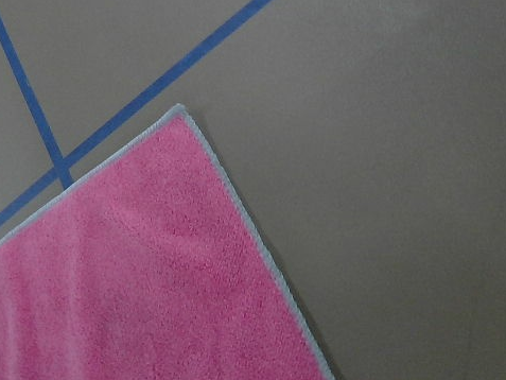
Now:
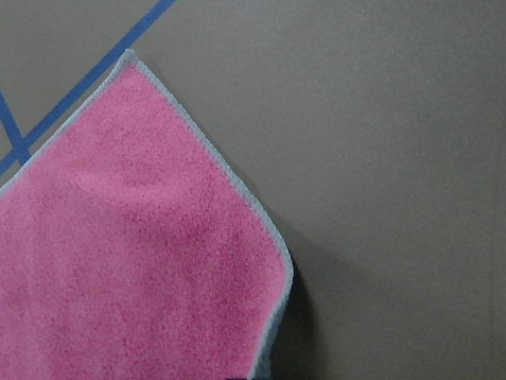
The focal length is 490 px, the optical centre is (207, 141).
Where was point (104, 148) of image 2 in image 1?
[148, 190]
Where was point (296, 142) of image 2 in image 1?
[321, 229]
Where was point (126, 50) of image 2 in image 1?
[171, 98]
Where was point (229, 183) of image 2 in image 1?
[259, 254]
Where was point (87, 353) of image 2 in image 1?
[121, 370]
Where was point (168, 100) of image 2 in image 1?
[211, 160]
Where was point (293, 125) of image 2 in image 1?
[320, 212]
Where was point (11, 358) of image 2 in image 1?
[54, 357]
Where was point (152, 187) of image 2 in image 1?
[189, 238]
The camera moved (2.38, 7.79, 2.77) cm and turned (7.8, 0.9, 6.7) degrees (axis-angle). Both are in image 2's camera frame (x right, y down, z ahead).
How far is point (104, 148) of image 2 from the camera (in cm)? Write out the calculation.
In image 1: (148, 190)
Lens distortion: small
With the camera's turn undone = (148, 190) rotated by (-7.8, -0.9, -6.7) degrees = (149, 266)
Disparity in y = 266 - 148 = 118 px
Pixels from centre = 266 - 141 = 125 px
Depth = (focal length * move down - pixels from centre * move ahead) / disparity = (490 * 7.79 - 125 * 2.77) / 118 = (3817.1 - 346.25) / 118 = 3470.85 / 118 = 29.4 cm
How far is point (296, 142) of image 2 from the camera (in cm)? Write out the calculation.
In image 1: (321, 229)
Lens distortion: small
With the camera's turn undone = (321, 229) rotated by (-7.8, -0.9, -6.7) degrees = (330, 285)
Disparity in y = 285 - 142 = 143 px
Pixels from centre = 285 - 141 = 144 px
Depth = (focal length * move down - pixels from centre * move ahead) / disparity = (490 * 7.79 - 144 * 2.77) / 143 = (3817.1 - 398.88) / 143 = 3418.22 / 143 = 23.9 cm
